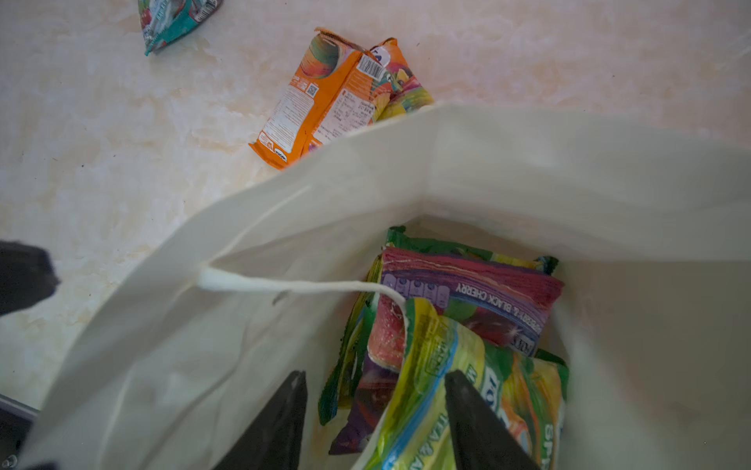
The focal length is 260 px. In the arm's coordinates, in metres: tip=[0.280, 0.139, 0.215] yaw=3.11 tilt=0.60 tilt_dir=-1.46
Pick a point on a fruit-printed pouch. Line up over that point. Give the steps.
Fruit-printed pouch: pixel (520, 384)
Spot straight below the gripper: (380, 344)
Offset right in the picture ≈ 0.072 m
Offset up in the picture ≈ -0.015 m
Picture right, in the arm's axes = (cos(yaw), sin(yaw)) = (cos(3.11), sin(3.11)) = (-1.000, 0.032)
Picture up, in the arm's axes = (-sin(yaw), cos(yaw)) = (-0.032, -1.000)
Move = offset right * picture right + offset up * picture up = 0.072 * (-1.000, 0.032) + (-0.015) * (-0.032, -1.000) = (-0.072, 0.017) m
Goal = tip + move = (0.280, 0.139) + (-0.072, 0.017) = (0.208, 0.156) m
Length of the move = sqrt((-0.072)^2 + 0.017^2) = 0.074 m
Lined up before moving (within 0.02 m)? 0.074 >= 0.02, so no
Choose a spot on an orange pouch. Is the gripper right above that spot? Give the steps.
Orange pouch: pixel (337, 93)
Spot straight below the gripper: (380, 344)
Offset right in the picture ≈ -0.051 m
Offset up in the picture ≈ 0.217 m
Picture right, in the arm's axes = (cos(yaw), sin(yaw)) = (cos(3.11), sin(3.11)) = (-1.000, 0.032)
Picture up, in the arm's axes = (-sin(yaw), cos(yaw)) = (-0.032, -1.000)
Move = offset right * picture right + offset up * picture up = -0.051 * (-1.000, 0.032) + 0.217 * (-0.032, -1.000) = (0.044, -0.219) m
Goal = tip + move = (0.280, 0.139) + (0.044, -0.219) = (0.324, -0.080) m
Length of the move = sqrt(0.044^2 + (-0.219)^2) = 0.223 m
Lined up (within 0.02 m)? 0.223 >= 0.02, so no
